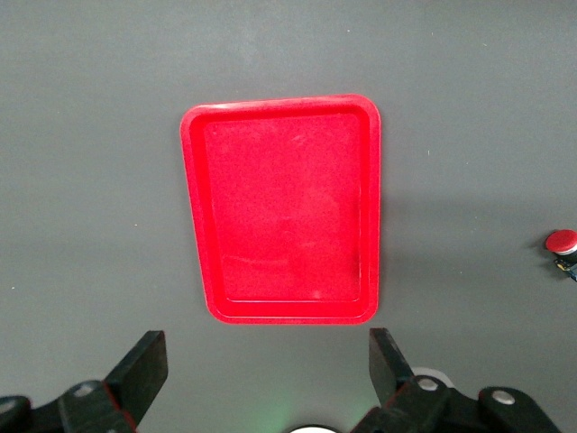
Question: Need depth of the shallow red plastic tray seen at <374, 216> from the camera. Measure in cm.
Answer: 48.5

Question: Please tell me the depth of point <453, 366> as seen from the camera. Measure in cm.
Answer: 56.9

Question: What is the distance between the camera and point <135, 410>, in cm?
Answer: 12.3

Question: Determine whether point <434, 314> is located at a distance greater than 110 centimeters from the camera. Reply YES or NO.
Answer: NO

